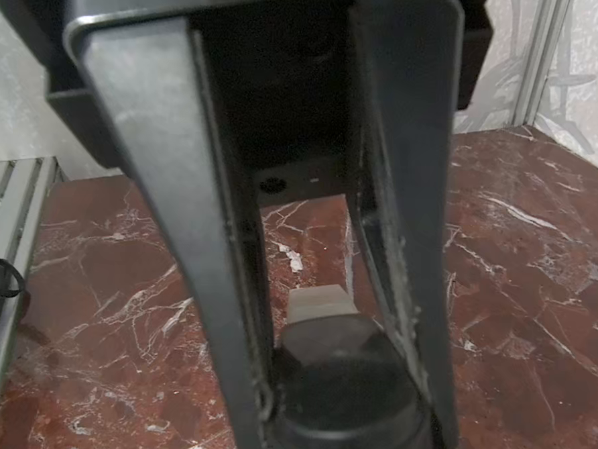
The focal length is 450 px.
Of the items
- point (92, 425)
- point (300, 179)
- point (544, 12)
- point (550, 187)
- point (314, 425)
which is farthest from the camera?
point (544, 12)

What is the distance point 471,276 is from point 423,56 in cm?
38.0

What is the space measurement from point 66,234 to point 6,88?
0.212 m

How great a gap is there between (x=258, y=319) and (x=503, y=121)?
0.820 meters

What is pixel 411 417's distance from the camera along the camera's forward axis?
67mm

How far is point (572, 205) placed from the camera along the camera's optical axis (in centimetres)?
52.9

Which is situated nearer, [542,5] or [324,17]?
[324,17]

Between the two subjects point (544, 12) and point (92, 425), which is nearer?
point (92, 425)

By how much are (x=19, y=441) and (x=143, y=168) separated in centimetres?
30.9

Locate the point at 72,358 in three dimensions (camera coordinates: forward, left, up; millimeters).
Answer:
(363, 170, -98)

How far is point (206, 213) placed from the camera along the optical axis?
0.260 ft

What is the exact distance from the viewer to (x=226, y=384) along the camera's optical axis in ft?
0.250

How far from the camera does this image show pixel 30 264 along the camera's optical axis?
0.464m

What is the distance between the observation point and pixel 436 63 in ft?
0.272

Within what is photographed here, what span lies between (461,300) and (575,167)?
353 mm

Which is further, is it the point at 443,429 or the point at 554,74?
the point at 554,74

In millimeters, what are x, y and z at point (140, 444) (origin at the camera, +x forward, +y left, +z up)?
(301, 102, -136)

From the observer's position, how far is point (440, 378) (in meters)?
0.076

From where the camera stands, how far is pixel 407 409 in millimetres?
67

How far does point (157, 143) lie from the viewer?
8.2cm

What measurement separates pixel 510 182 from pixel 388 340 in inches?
22.12

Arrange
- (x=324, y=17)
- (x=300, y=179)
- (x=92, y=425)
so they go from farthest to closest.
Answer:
(x=92, y=425) → (x=300, y=179) → (x=324, y=17)

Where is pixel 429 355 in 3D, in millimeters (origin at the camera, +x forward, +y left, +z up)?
(76, -23, -22)
